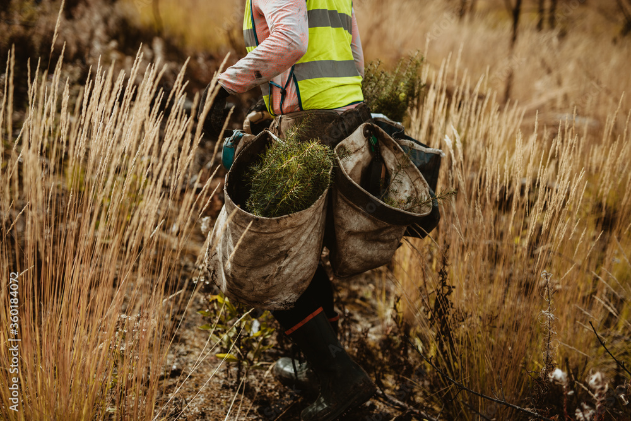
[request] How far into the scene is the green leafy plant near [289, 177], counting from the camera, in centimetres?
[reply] 110.5 centimetres
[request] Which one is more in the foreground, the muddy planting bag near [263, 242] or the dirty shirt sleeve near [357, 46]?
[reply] the muddy planting bag
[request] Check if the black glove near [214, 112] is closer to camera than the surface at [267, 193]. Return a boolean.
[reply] false
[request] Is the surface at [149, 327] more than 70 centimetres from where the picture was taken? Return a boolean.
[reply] true
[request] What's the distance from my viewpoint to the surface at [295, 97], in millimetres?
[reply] 1347 millimetres
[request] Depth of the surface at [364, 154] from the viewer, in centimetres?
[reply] 133.1 centimetres
